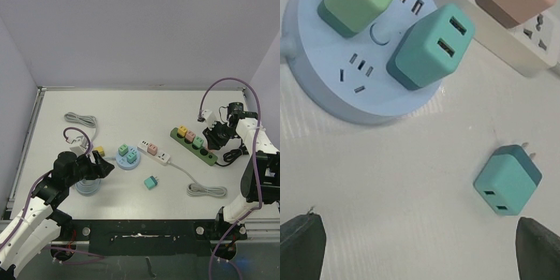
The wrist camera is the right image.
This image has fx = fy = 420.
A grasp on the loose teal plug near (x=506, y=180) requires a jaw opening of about four centimetres.
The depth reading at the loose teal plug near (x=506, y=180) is thirty-three centimetres.
